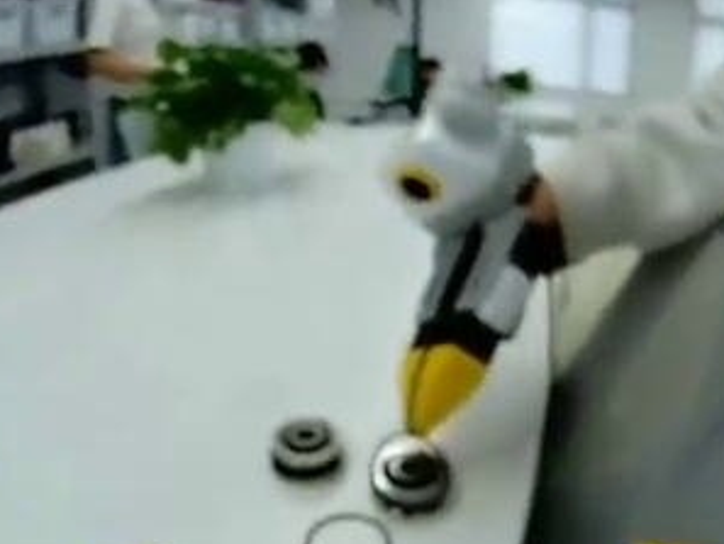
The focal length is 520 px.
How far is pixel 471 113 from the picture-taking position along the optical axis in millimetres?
268

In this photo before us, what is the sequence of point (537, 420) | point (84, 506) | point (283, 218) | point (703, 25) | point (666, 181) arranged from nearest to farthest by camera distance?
1. point (84, 506)
2. point (666, 181)
3. point (537, 420)
4. point (283, 218)
5. point (703, 25)

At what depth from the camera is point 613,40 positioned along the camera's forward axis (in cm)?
430.0

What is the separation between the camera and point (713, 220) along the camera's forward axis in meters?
0.271

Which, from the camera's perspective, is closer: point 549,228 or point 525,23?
point 549,228

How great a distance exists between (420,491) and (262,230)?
1.726 feet

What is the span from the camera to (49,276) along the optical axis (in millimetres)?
579

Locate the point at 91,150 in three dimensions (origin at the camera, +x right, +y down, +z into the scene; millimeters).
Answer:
(-1344, -628, 2290)

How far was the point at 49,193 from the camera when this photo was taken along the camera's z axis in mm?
1077

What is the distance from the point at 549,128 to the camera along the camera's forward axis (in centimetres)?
303.4

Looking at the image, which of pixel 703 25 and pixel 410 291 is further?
pixel 703 25

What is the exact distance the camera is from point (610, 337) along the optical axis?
33.1 cm

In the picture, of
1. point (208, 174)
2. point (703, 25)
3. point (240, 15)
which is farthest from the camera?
point (703, 25)

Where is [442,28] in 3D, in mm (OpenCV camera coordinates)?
(788, -2504, 4850)

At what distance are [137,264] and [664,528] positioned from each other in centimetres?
60.9

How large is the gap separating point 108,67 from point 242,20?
2236 mm

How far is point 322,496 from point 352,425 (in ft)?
0.214

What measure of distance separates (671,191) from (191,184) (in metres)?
0.952

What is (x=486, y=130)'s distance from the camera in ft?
0.893

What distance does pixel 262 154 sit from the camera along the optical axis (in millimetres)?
962

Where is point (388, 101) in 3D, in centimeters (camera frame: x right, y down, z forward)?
(11.0, -73.5, 214.8)

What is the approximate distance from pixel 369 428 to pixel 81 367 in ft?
0.823

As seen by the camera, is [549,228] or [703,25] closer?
[549,228]
